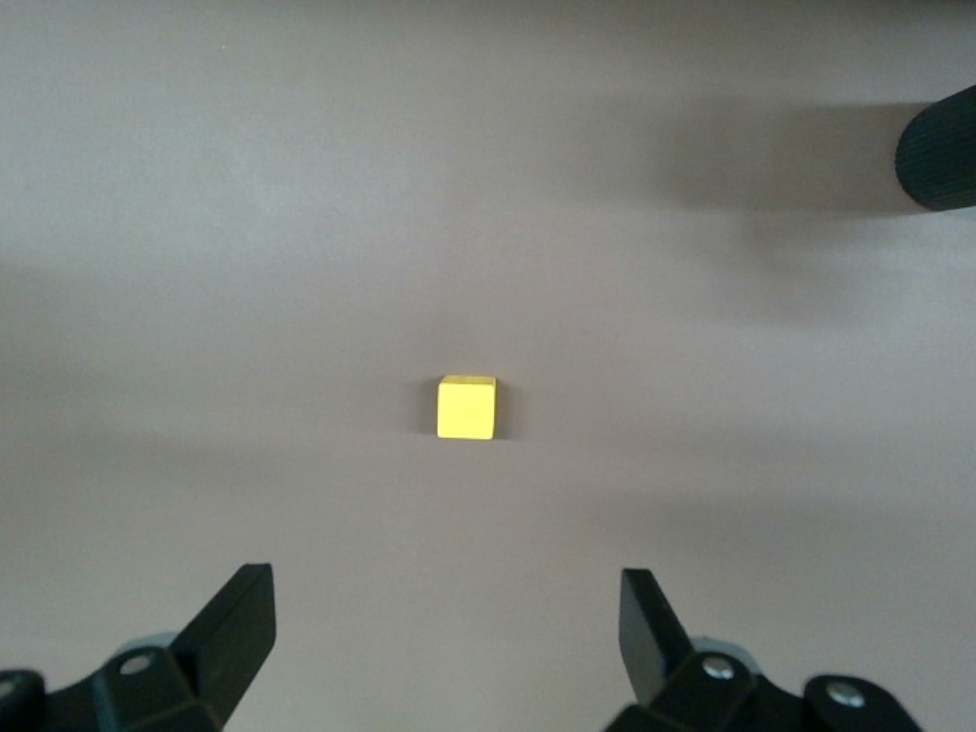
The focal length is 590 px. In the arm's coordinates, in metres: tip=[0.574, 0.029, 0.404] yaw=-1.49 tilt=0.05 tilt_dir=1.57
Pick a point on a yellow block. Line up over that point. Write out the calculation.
Yellow block: pixel (465, 397)
Spot straight below the gripper: (495, 390)
Gap right in the picture ≈ -0.027 m
Gap up in the picture ≈ -0.006 m
Picture right, in the arm's axes = (cos(yaw), sin(yaw)) = (cos(-1.49), sin(-1.49)) = (0.081, -0.997)
Picture up, in the arm's axes = (-sin(yaw), cos(yaw)) = (0.997, 0.081)
Move = gap right × picture right + gap up × picture up = -0.027 × (0.081, -0.997) + (-0.006) × (0.997, 0.081) = (-0.008, 0.026) m
Target = tip + move = (0.574, 0.029) + (-0.008, 0.026) = (0.566, 0.055) m
Length of the move = √((-0.008)² + 0.026²) = 0.027 m
Lined up before the move (within 0.02 m)? 0.027 ≥ 0.02, so no
